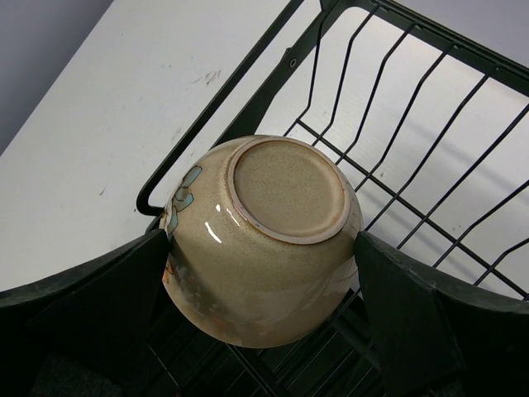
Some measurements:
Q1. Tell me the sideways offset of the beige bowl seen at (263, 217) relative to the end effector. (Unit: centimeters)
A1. Right: 0.2 centimetres.

